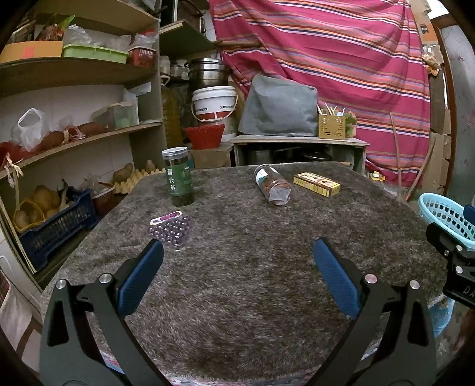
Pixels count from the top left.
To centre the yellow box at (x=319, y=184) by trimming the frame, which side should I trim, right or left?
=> left
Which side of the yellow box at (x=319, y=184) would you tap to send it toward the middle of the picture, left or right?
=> right
